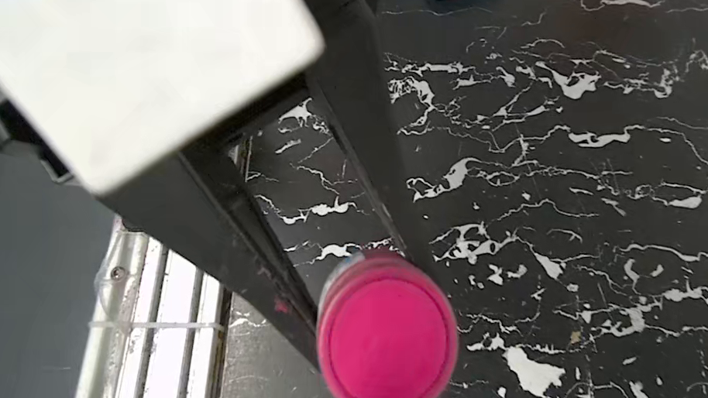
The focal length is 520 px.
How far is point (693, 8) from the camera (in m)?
0.50
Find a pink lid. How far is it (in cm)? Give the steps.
Location: (389, 333)
Endpoints: (317, 336), (457, 336)
Span in the image = 457 − 317 = 140 px
True span ≈ 3.2 cm
Depth = focal length × true span ÷ span in the image = 520 × 3.2 ÷ 140 = 11.9 cm
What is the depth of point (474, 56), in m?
0.48
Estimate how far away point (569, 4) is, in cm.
50.4
